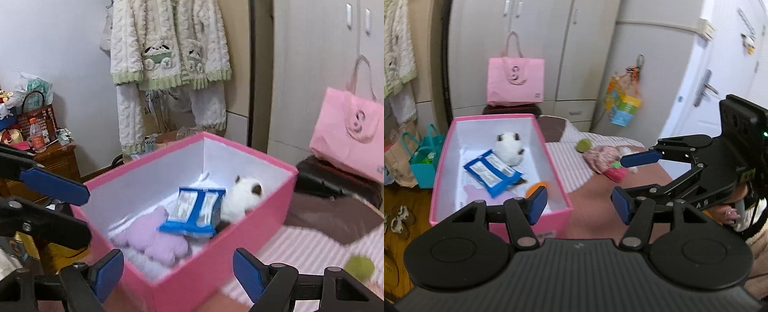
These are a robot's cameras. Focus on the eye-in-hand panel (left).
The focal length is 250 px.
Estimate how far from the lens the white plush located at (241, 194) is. 38.7 centimetres
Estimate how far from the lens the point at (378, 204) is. 69.6 centimetres
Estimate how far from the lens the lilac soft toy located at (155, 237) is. 35.2 centimetres
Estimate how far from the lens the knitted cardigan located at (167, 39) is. 97.1 centimetres
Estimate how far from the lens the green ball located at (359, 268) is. 28.2 centimetres
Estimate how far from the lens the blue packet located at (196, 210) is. 38.7 centimetres
